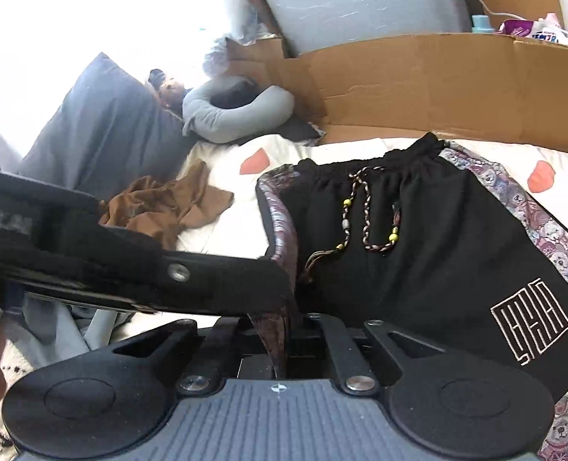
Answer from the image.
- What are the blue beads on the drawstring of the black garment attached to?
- The beads are yellow, on a braided cord.
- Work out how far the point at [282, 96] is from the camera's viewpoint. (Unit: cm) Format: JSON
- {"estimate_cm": 69.2}
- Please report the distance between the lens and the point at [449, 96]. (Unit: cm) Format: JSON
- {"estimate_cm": 44.8}
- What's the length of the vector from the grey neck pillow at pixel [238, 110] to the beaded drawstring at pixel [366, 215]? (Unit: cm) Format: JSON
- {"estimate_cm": 45.0}
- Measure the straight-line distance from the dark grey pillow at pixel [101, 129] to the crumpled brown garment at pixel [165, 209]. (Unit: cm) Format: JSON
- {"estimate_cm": 30.0}
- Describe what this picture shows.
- A black gripper holds the patterned edge of a black drawstring garment spread on a white sheet, with a brown cloth, pillows and cardboard behind it.
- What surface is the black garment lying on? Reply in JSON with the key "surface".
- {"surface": "white sheet with red shapes"}
